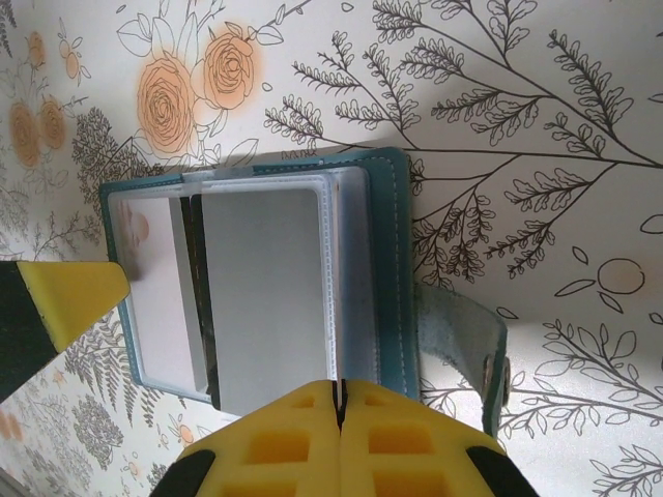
From the viewpoint of this photo, the point at [146, 118] is seven inches away.
The range from the camera to the point at [201, 302] is six inches.
The point at [556, 320] appears at a camera distance of four inches.
Going straight from the point at [146, 118] to the point at [640, 77] covers seven inches.
Comparing the point at [640, 77] with the point at [415, 238], the object at greater depth is the point at [415, 238].
